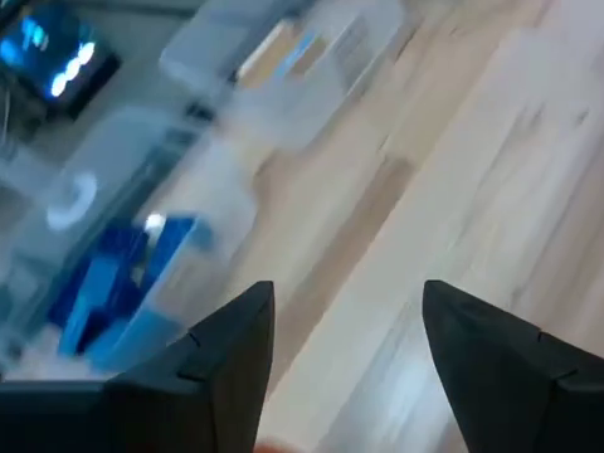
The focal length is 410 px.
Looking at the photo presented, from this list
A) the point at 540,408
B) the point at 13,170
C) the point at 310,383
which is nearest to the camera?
the point at 540,408

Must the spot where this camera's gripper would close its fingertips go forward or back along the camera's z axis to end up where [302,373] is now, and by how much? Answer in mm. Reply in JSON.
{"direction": "forward", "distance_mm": 148}

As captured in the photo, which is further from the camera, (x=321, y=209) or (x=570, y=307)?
(x=321, y=209)

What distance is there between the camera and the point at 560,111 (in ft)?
0.908

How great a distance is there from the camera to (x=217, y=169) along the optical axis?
0.382 metres

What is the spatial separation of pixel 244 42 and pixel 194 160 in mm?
134

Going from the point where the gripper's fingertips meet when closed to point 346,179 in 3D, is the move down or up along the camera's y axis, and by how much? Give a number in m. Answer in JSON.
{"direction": "up", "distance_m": 0.057}

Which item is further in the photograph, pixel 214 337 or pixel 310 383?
pixel 310 383

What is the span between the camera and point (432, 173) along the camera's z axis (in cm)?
29.3

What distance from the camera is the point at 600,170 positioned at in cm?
24.7

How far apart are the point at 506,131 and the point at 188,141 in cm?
28.5

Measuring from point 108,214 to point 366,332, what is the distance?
0.264 meters

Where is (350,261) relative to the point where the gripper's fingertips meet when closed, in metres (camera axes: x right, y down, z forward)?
(0.021, 0.004, 0.174)

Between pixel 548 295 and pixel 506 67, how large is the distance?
0.613 ft

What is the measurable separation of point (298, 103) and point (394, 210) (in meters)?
0.114

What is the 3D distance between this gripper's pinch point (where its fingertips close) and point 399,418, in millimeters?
149

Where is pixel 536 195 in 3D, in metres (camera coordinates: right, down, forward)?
(0.149, -0.020, 0.255)

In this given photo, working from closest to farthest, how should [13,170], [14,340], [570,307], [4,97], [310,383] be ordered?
[570,307] → [310,383] → [14,340] → [13,170] → [4,97]

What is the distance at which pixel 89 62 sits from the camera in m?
2.362

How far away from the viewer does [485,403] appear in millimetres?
75

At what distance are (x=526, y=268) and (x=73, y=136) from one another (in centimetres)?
252.2

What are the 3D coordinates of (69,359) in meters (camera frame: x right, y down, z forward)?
(-0.171, 0.098, 0.301)

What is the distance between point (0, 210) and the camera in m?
2.205

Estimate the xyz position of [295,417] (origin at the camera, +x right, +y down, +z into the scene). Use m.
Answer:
(-0.004, 0.116, 0.245)

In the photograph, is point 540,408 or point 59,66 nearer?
point 540,408

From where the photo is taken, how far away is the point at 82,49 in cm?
234.4

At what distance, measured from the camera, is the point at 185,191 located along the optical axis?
382mm
